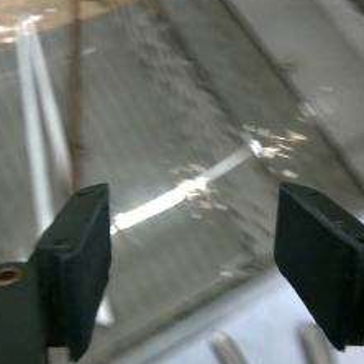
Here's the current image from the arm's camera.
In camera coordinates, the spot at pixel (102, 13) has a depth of 298 mm.
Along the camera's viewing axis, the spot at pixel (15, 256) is 220 mm out.
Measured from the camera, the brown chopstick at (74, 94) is 267 mm away.
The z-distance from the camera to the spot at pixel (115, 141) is 259 mm.
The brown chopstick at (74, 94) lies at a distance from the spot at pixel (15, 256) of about 126 mm.
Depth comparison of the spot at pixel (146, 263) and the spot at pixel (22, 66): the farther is the spot at pixel (22, 66).
